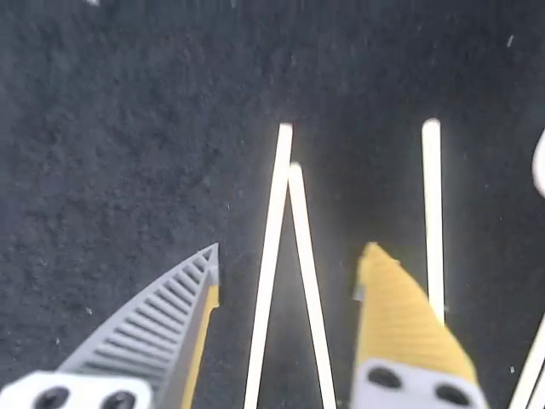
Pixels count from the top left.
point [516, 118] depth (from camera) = 5.1 in
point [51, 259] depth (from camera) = 5.9 in
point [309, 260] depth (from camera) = 5.9 in
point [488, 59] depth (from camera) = 4.8 in
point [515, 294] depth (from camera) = 6.1 in
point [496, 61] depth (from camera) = 4.8 in
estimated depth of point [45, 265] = 5.9 in
